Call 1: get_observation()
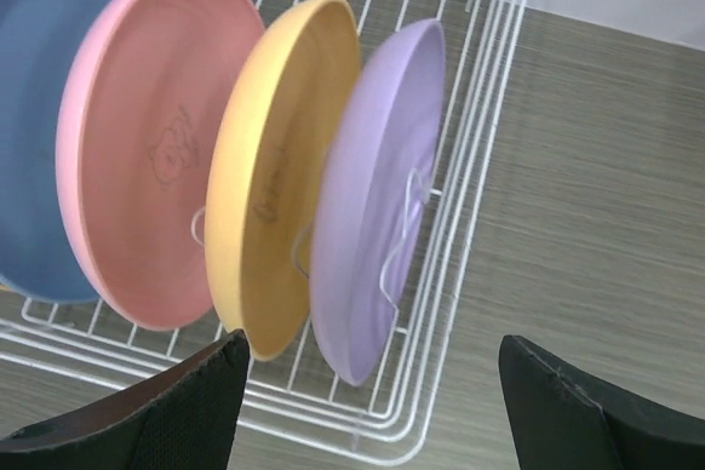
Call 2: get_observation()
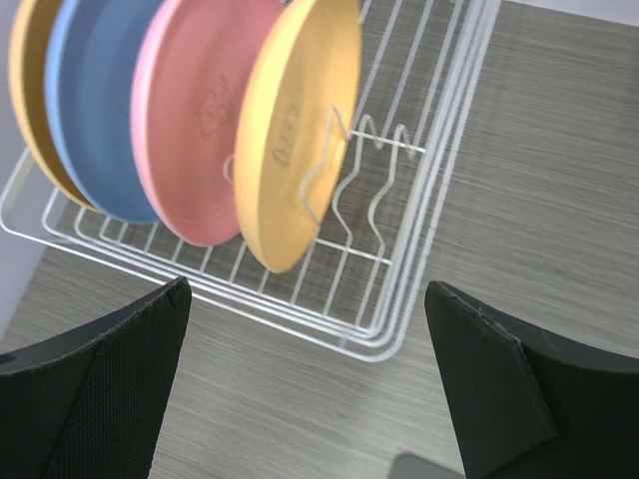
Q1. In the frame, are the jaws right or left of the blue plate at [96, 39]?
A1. Right.

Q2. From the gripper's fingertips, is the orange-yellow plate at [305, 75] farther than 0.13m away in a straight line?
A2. Yes.

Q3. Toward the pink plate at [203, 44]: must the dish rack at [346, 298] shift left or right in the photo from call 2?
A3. Left.

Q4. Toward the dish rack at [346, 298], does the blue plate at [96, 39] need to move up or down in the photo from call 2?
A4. Down.

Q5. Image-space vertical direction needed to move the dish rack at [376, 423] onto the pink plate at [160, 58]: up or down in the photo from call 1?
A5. Up.

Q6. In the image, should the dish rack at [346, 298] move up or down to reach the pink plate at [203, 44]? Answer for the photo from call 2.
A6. Up.

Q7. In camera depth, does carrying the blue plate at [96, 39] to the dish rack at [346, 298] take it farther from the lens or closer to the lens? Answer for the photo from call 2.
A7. Farther.

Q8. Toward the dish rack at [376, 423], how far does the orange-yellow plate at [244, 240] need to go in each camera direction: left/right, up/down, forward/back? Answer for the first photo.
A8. Right 0.048m, down 0.119m, forward 0.162m.

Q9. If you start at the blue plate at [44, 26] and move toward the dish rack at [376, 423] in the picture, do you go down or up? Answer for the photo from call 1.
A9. Down.

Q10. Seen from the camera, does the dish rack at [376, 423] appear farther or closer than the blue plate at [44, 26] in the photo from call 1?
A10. Farther.

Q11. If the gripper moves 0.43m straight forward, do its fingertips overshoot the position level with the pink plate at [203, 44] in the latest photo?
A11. Yes.

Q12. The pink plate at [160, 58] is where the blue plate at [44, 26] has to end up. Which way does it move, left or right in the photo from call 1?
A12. Right.

